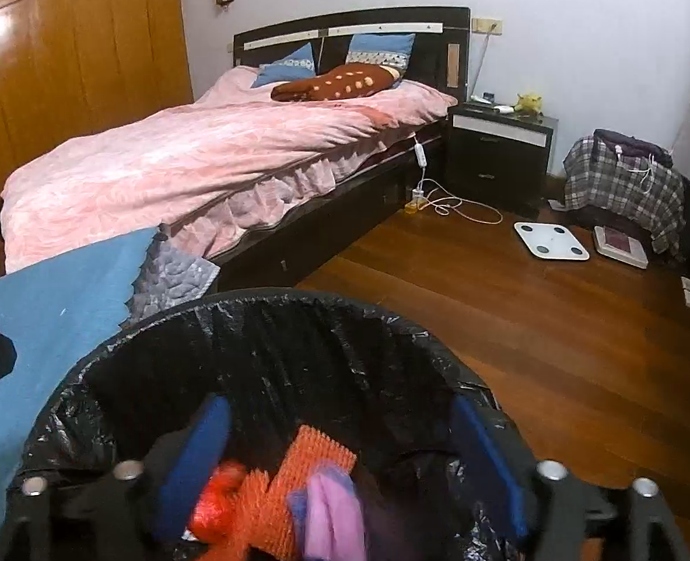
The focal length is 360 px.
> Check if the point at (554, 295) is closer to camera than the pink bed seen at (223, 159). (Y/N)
N
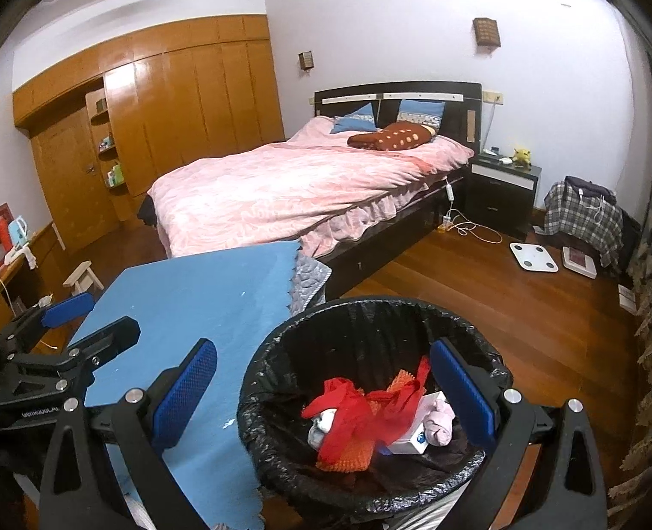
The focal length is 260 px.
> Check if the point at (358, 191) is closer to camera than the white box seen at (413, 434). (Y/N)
N
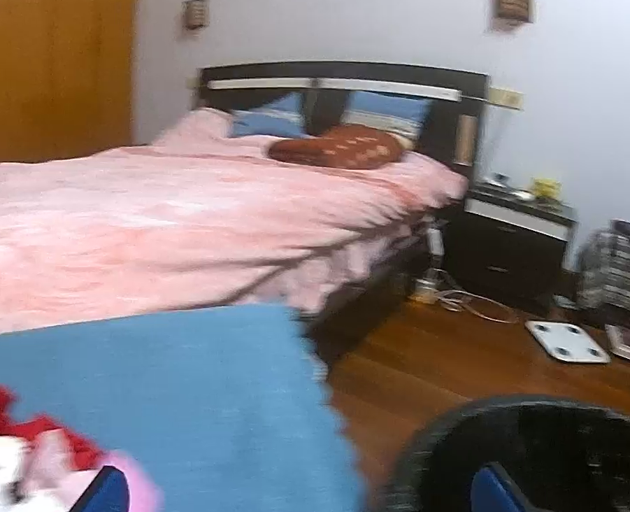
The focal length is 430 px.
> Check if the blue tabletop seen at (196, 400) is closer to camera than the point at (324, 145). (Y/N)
Y
